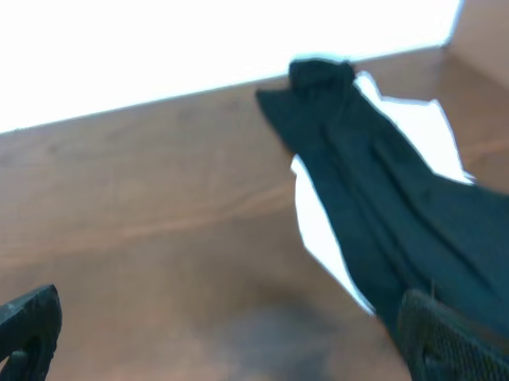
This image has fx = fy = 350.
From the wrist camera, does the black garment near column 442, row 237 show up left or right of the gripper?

Pretty sure it's right.

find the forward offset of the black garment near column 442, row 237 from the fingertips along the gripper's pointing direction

Something like 23.0 centimetres.

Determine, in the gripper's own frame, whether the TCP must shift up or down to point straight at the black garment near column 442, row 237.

You'd move down.

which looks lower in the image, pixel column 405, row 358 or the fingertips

In the image, pixel column 405, row 358 appears lower than the fingertips.

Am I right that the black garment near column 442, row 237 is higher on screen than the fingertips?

Yes.

